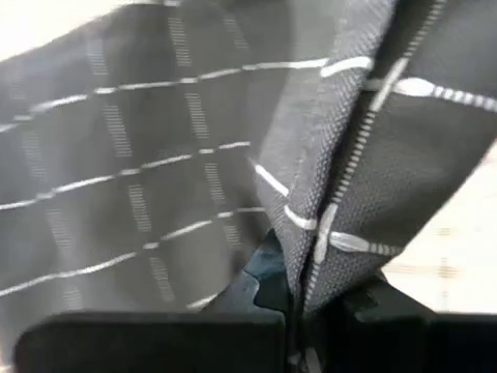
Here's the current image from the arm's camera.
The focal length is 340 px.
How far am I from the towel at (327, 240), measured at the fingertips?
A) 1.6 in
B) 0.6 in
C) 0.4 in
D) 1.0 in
A
